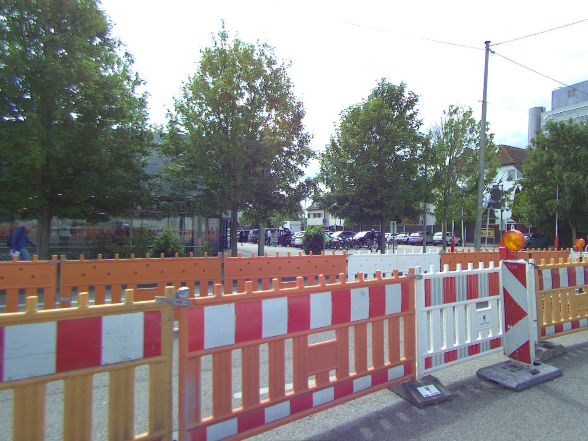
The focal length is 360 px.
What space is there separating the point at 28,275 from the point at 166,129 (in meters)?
9.67

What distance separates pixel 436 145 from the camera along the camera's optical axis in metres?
16.8

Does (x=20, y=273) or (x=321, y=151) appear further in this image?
(x=321, y=151)

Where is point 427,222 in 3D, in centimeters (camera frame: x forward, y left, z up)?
(4688, -1758, -28)

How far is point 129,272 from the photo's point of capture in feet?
17.4

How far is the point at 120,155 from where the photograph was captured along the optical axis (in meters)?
12.2

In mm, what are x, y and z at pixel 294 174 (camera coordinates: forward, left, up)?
(13734, -21, 1685)

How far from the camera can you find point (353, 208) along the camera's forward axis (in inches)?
612

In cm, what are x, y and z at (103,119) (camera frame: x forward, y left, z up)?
(1181, 606, 307)

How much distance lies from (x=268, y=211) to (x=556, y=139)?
28894 mm

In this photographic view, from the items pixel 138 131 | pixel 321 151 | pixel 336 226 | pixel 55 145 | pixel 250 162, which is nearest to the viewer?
pixel 55 145

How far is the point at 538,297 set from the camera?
4445 millimetres

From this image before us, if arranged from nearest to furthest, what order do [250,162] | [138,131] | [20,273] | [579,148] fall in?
[20,273] → [138,131] → [250,162] → [579,148]

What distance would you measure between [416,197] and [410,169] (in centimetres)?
146

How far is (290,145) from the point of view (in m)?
13.4

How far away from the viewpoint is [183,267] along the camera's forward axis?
5574 millimetres

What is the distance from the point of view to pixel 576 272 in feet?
16.0

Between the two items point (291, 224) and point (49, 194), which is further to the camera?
point (291, 224)

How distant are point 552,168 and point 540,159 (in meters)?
1.77

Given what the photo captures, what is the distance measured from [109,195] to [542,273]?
1294 centimetres

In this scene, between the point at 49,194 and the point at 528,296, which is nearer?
the point at 528,296

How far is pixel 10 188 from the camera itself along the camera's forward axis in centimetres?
1276

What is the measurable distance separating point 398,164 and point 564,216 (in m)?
22.0
